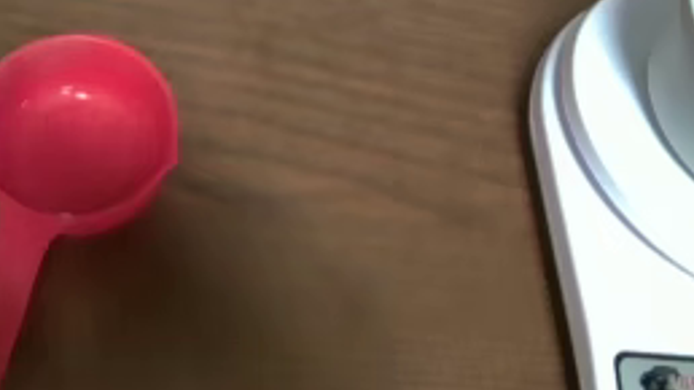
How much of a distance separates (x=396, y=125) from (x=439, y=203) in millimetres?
35

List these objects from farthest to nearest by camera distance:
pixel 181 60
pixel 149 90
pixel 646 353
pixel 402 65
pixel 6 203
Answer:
1. pixel 402 65
2. pixel 181 60
3. pixel 646 353
4. pixel 149 90
5. pixel 6 203

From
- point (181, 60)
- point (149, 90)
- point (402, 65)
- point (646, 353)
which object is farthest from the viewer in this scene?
point (402, 65)

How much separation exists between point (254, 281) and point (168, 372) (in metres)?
0.043

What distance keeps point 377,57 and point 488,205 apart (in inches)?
2.91

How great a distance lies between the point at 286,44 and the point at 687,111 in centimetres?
14.5

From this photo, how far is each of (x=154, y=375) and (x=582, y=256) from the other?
0.486ft

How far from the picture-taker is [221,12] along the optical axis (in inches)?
13.51

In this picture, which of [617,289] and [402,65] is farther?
[402,65]

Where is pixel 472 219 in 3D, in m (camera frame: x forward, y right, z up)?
(0.332, 0.044, -0.008)

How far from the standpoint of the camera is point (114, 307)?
0.896 ft

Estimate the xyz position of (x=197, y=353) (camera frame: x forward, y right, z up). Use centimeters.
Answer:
(27.5, -4.8, -5.0)

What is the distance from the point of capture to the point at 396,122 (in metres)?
0.343

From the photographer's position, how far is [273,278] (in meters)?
0.295

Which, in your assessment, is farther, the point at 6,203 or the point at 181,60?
the point at 181,60

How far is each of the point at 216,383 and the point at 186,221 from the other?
5.6 cm

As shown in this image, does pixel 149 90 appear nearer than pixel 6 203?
No

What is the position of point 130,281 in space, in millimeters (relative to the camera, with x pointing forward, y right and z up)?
(278, -70, -28)

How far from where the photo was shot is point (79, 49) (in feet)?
0.906

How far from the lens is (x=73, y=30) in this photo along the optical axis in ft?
1.041

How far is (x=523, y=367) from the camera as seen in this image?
0.309 meters

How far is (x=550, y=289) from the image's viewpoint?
1.073ft

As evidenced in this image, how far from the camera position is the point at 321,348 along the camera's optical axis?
0.289 metres
